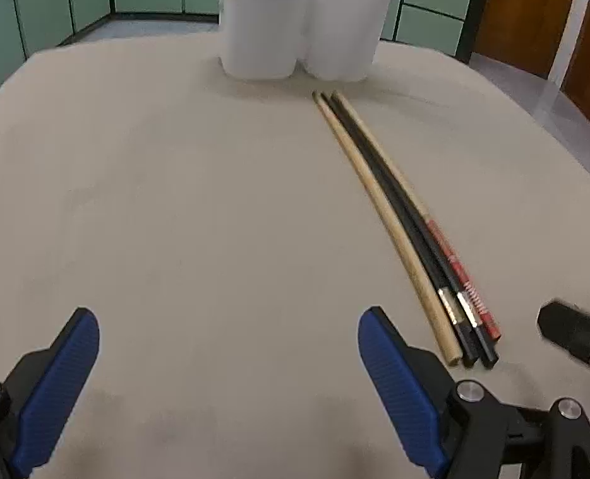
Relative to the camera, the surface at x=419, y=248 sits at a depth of 19.5 centimeters.
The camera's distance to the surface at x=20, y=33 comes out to 112.7 centimeters.
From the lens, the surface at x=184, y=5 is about 182.7 centimeters away.
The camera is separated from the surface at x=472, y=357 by 15.4 centimeters.
